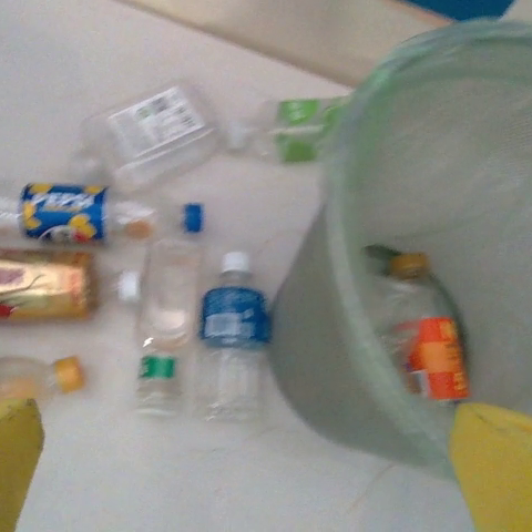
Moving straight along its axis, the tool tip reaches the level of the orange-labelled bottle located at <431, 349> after 26.1 cm.
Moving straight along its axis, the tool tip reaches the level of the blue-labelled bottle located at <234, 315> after 26.0 cm.
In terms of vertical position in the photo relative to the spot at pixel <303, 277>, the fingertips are further down.
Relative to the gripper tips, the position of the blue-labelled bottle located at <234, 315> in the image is higher.
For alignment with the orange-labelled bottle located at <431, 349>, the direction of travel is right.
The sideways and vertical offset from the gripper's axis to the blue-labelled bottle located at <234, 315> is 0.9 cm left and 14.3 cm down.
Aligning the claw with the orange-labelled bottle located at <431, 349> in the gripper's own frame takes 17.6 cm right and 18.1 cm down.
